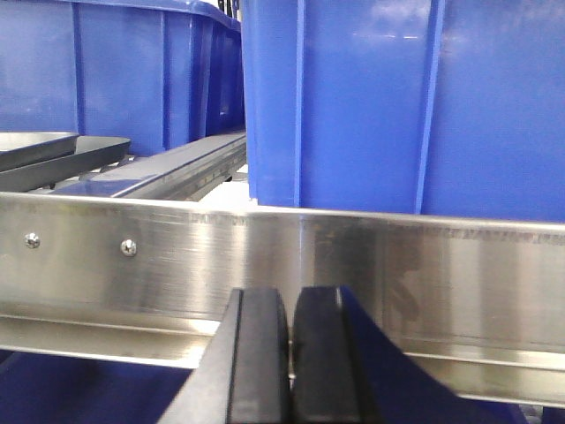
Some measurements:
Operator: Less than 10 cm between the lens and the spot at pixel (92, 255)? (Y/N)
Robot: N
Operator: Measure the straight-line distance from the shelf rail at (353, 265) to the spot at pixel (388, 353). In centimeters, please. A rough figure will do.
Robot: Best guess: 14 cm.
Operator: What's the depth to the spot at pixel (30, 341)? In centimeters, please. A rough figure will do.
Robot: About 25 cm from the camera.
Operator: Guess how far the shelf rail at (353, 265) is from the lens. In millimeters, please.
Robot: The depth is 223 mm.
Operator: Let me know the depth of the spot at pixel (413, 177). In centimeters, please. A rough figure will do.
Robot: Roughly 24 cm.
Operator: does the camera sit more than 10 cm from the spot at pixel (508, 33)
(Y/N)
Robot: Y
